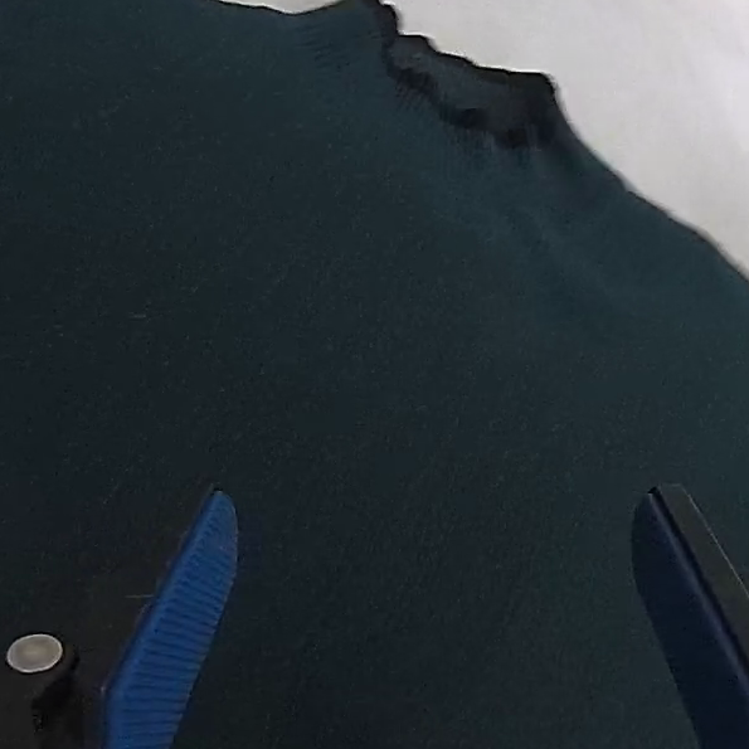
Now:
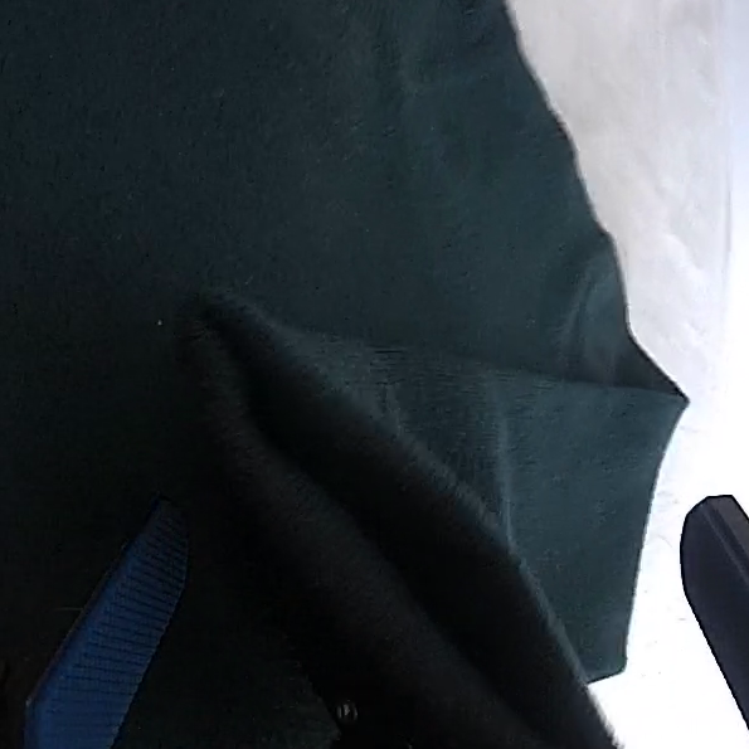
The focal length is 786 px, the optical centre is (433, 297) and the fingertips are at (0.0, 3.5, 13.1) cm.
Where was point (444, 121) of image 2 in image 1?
[593, 256]
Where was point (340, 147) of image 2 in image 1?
[516, 289]
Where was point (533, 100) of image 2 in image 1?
[659, 218]
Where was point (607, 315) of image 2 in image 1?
out of view
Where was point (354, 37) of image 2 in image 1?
[492, 221]
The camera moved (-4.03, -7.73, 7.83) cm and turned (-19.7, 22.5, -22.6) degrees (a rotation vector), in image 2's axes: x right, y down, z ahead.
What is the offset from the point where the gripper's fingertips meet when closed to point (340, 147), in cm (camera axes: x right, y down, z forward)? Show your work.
Same point in image 1: (516, 289)
Lens distortion: small
With the camera's turn undone = (516, 289) rotated by (19.7, -22.5, 22.6) degrees = (256, -23)
Shift in y = -23 - 147 = -170 px
Pixels from centre = -23 - 297 = -320 px
Depth = (focal length * move down - pixels from centre * move ahead) / shift = (786 * (-7.73) - (-320) * 7.83) / (-170) = (-6075.78 - (-2505.6)) / (-170) = -3570.18 / (-170) = 21.0 cm
Right of the camera = (x - centre x) * depth / focal length = (340 - 433) * 21.0 / 786 = -2.5 cm
Down from the camera = (y - centre y) * depth / focal length = (147 - 297) * 21.0 / 786 = -4.0 cm
From the fingertips = (right, down, depth) - fingertips = (-2.5, -4.0, 21.0) - (0.0, 3.5, 13.1) = (-2.5, -7.5, 7.9) cm
Between the fingers? no
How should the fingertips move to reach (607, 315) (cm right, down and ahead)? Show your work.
Same point in image 1: out of view, so can't triangulate
Depth by eye: about 38.3 cm
Right of the camera = (x - centre x) * depth / focal length = (607 - 433) * 38.3 / 786 = 8.5 cm
Down from the camera = (y - centre y) * depth / focal length = (315 - 297) * 38.3 / 786 = 0.9 cm
From the fingertips = (right, down, depth) - fingertips = (8.5, 0.9, 38.3) - (0.0, 3.5, 13.1) = (8.5, -2.6, 25.2) cm
Between the fingers? no
